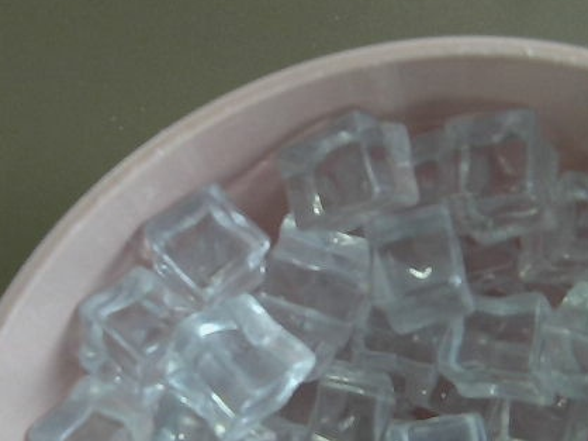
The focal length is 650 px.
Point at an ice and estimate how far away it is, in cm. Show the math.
Location: (345, 174)
Opposite edges: (287, 198), (408, 147)
Size in pixels = sqrt((408 - 287)^2 + (198 - 147)^2) = 131 px
Real size ≈ 3.0 cm
Distance = focal length * real size / size in pixels = 650 * 3.0 / 131 = 14.9 cm
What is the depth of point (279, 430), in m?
0.170
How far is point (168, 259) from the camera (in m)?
0.148
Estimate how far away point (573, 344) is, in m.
0.151
